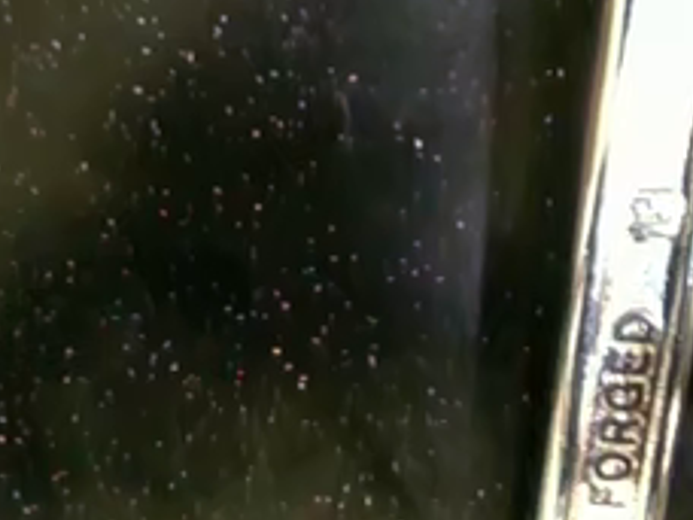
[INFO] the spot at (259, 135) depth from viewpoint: 9.8 centimetres
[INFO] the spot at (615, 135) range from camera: 9.4 centimetres
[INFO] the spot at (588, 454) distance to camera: 10.2 centimetres
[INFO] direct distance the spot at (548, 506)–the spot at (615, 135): 3.8 centimetres
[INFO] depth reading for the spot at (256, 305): 10.2 centimetres
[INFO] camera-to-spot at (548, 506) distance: 10.4 centimetres
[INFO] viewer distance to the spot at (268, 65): 9.6 centimetres
